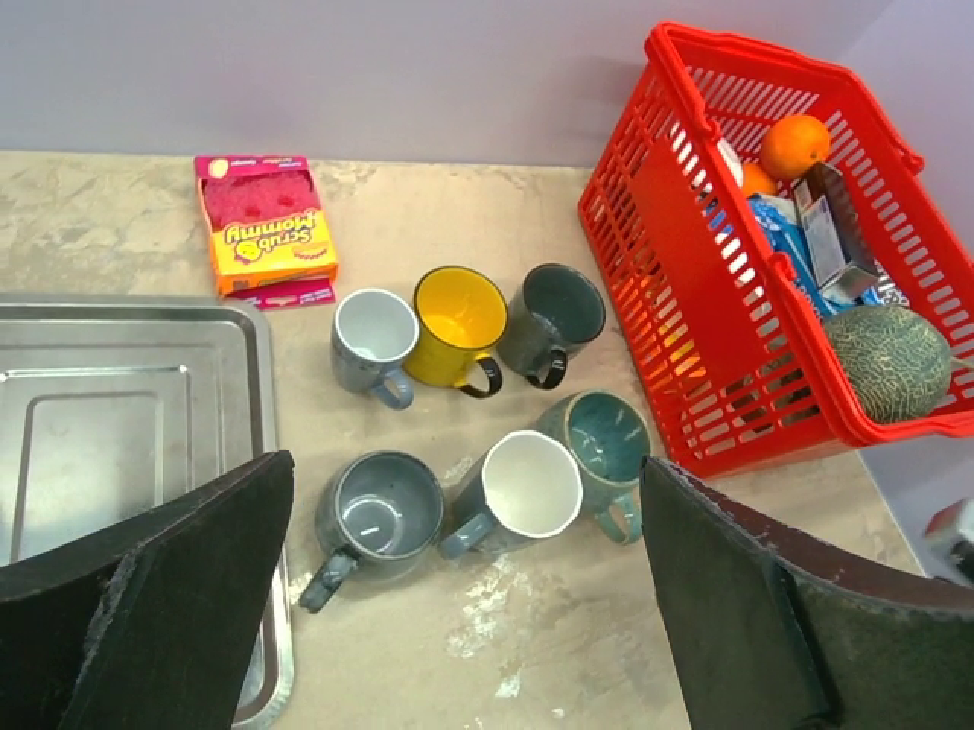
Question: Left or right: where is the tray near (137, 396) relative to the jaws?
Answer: left

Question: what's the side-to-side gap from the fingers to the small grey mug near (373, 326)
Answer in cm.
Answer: 9.4 cm left

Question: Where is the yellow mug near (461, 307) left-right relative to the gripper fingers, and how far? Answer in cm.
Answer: 2.3 cm left

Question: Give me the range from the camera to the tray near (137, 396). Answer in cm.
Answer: 47.4 cm

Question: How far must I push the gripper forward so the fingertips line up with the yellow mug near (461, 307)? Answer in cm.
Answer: 34.9 cm

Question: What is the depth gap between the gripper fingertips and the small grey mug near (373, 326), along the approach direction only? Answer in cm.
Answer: 28.4 cm

